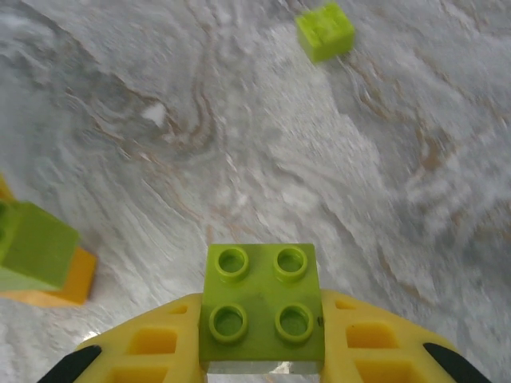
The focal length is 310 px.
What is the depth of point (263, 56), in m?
0.24
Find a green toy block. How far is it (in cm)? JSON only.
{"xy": [261, 311], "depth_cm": 7.8}
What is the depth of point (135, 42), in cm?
27.8
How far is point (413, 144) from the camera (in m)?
0.20
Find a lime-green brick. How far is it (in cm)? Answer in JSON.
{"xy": [37, 243], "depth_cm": 15.1}
